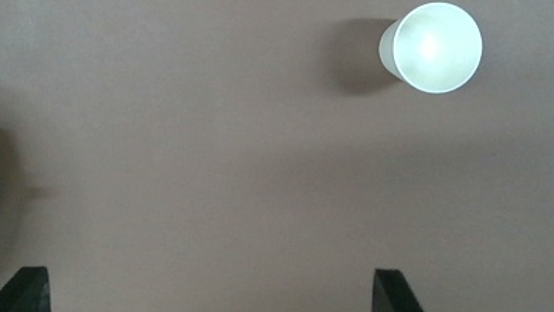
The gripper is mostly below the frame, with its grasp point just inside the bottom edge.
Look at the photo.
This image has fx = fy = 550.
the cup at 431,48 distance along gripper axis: 14.1 inches
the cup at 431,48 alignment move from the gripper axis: Right 7.3 inches; up 2.8 inches
